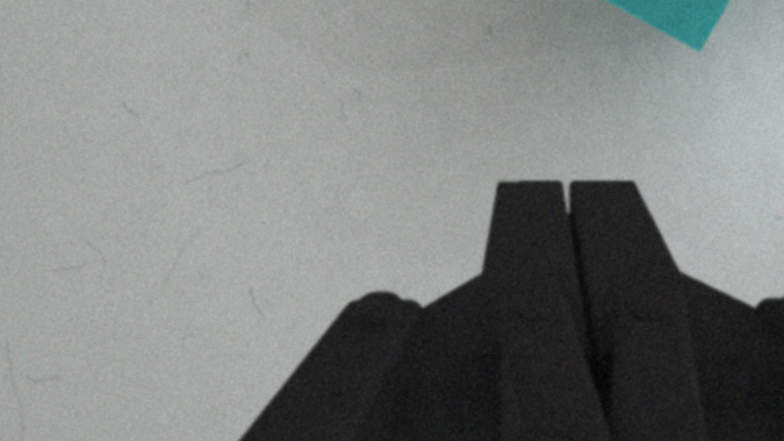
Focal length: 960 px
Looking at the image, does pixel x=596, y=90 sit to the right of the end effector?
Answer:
yes
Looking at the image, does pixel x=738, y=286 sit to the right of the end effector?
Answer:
yes
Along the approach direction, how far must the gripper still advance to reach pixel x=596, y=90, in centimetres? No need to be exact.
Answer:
Approx. 13 centimetres.
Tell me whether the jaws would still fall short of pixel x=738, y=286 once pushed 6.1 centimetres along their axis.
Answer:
yes
